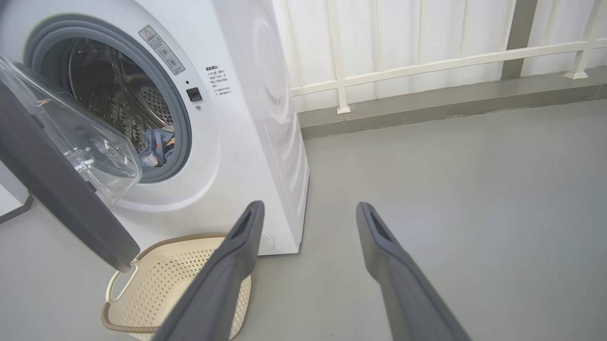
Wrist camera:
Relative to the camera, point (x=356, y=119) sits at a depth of 105.2 centimeters.
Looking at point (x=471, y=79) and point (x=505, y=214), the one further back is point (x=471, y=79).
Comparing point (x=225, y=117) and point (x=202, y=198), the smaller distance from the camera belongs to point (x=225, y=117).
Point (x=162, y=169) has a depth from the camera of 51.0 centimeters.
